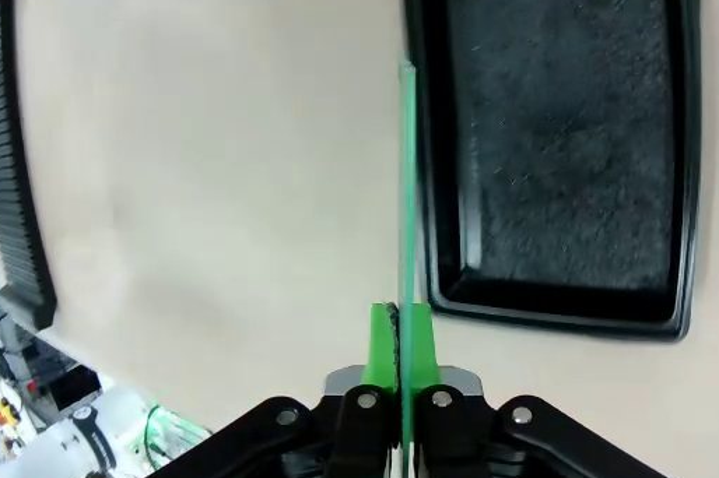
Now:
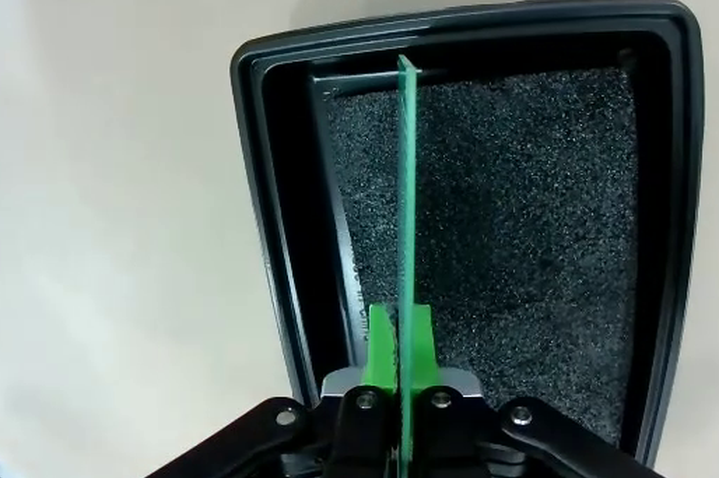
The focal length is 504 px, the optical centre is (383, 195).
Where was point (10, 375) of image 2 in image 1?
[141, 264]
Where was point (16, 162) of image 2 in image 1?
[192, 60]
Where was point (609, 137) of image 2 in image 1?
[647, 5]
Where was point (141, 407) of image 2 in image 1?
[273, 269]
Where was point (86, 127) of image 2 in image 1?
[264, 24]
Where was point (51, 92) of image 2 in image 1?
[234, 0]
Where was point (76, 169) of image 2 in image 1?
[251, 58]
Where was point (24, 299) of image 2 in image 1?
[176, 181]
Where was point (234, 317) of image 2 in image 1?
[373, 166]
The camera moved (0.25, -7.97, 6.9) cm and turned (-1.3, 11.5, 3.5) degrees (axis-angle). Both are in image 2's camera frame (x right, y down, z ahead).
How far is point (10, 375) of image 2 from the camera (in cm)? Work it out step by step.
In image 1: (141, 264)
Lens distortion: too large to triangulate
Depth ≈ 33.0 cm
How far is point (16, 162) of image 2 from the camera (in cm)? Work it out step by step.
In image 1: (192, 60)
Lens distortion: too large to triangulate
Depth ≈ 24.9 cm
